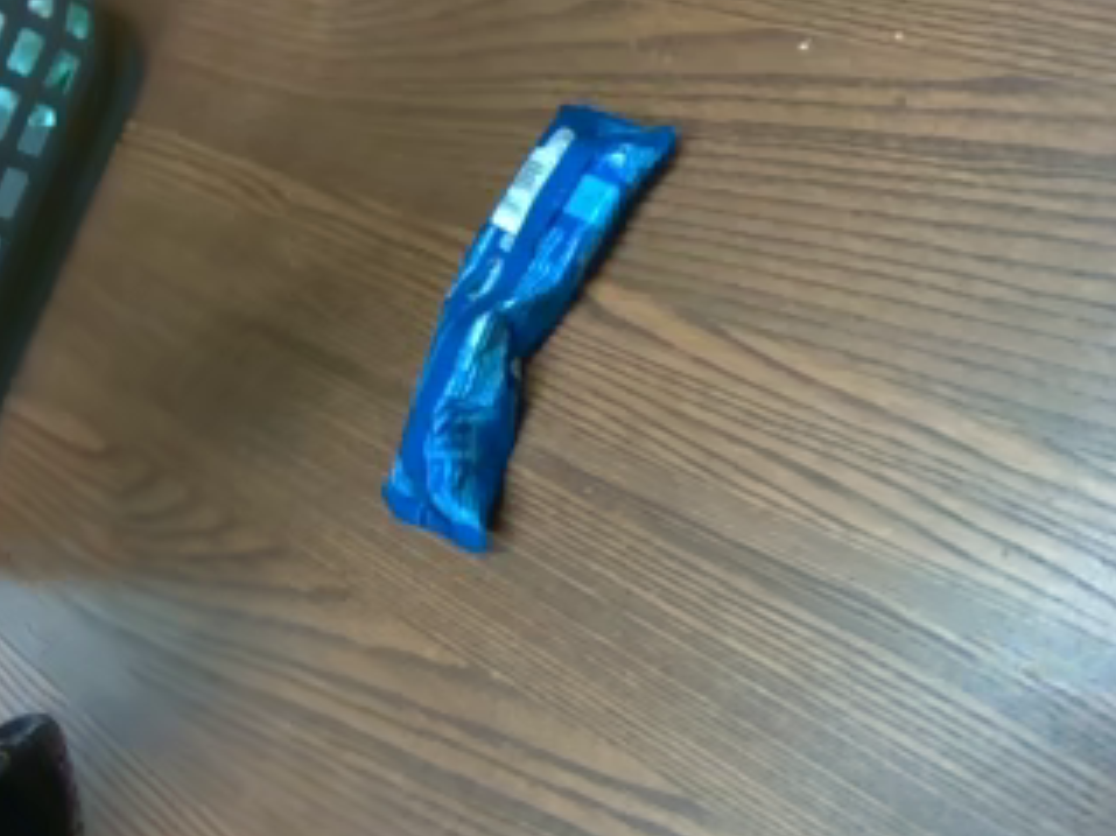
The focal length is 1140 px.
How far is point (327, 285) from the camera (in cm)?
54.3
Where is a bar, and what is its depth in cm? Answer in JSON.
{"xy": [516, 320], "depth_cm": 45.2}
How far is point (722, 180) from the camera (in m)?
0.453
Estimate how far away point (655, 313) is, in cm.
45.5
